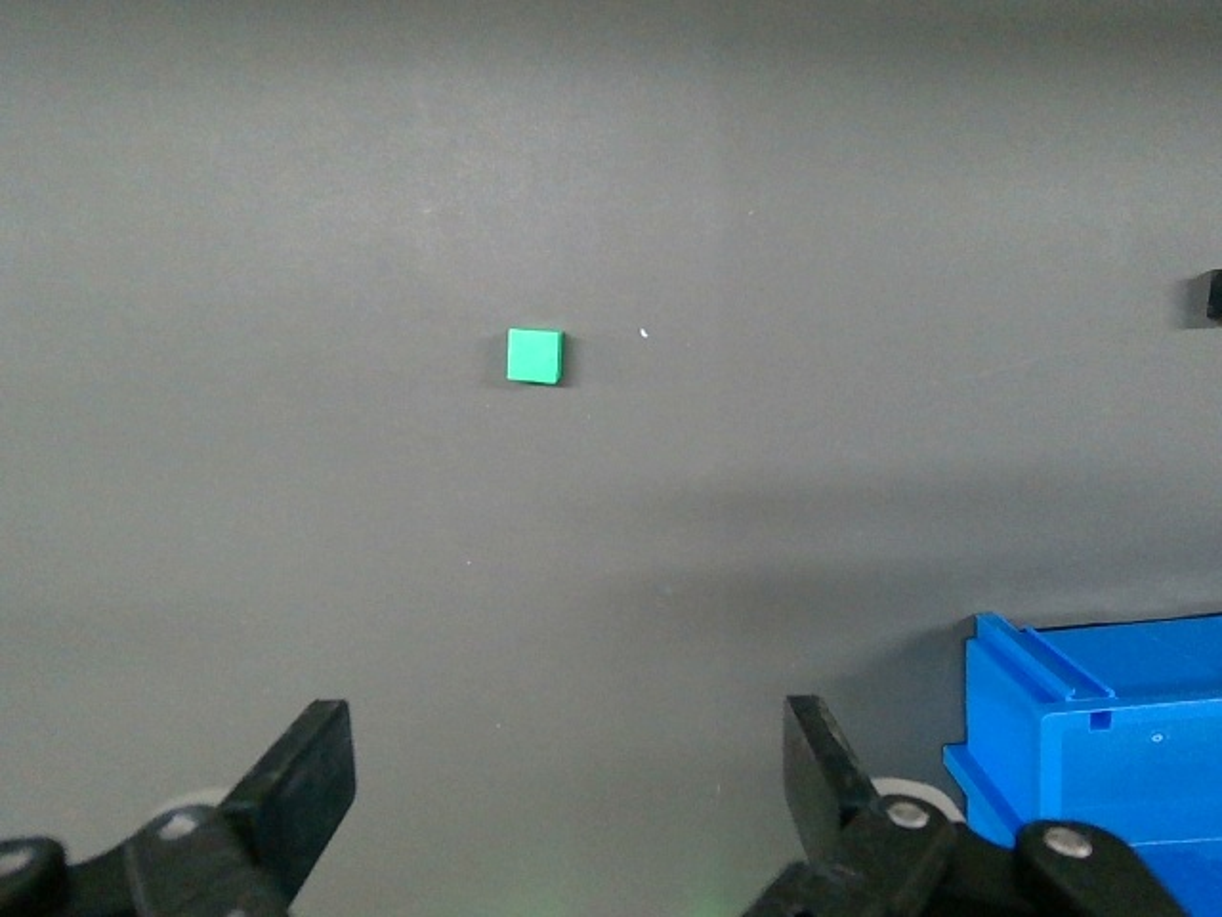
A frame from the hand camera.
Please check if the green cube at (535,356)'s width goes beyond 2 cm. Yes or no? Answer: Yes.
